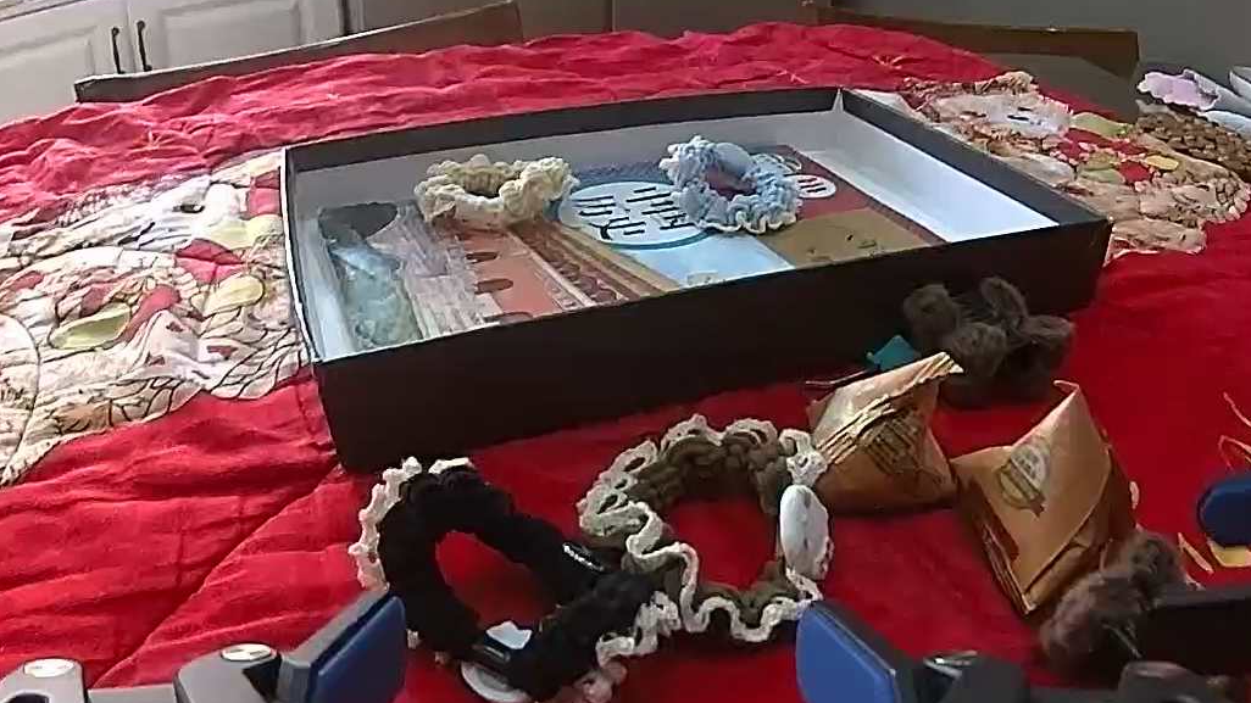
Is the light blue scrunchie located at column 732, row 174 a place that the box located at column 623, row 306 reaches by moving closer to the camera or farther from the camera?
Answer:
farther
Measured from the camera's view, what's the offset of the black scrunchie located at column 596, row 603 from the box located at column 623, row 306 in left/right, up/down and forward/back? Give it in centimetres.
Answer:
0.7 left, 7.1 down and 8.1 back
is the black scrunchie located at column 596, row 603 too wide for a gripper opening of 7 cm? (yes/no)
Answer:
No
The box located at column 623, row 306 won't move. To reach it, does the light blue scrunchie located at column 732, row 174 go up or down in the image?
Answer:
down
